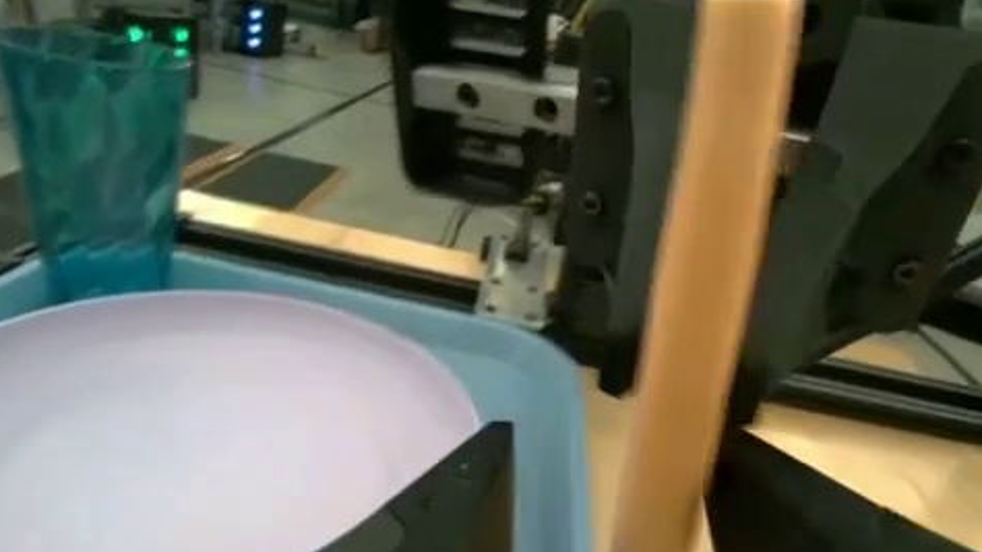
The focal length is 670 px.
### How far is the handle seen at (691, 381) from where the fingertips are? In centimeters, please. No need to be exact. Return JSON.
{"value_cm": 3}

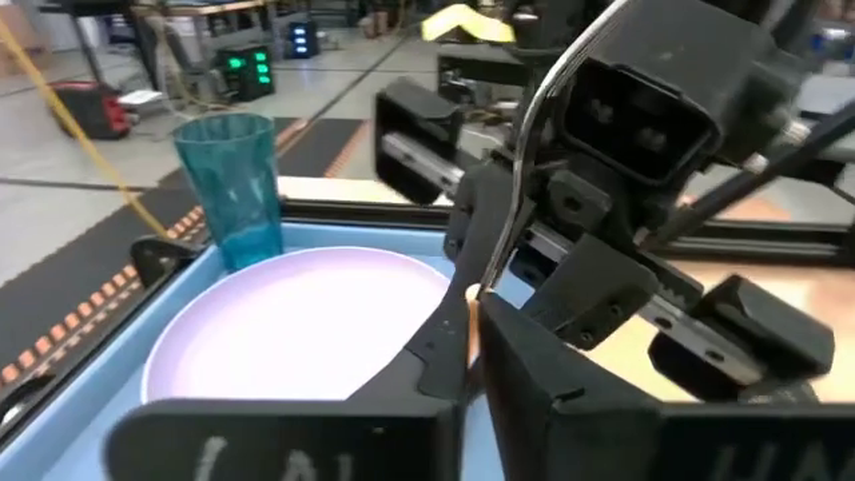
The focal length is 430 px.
### How far is the lavender plate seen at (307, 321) from where the fingertips are? In centimeters, please. No need to be exact. Return JSON.
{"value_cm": 31}

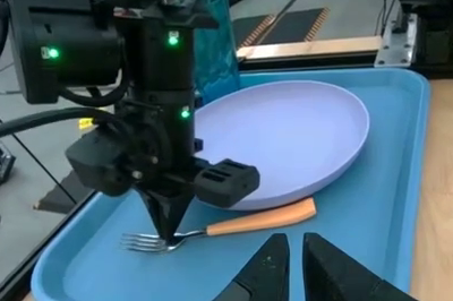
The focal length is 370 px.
### How far is the fork seen at (219, 224) from where the fingertips are? In centimeters, please. No need to be exact. Return JSON.
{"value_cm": 27}

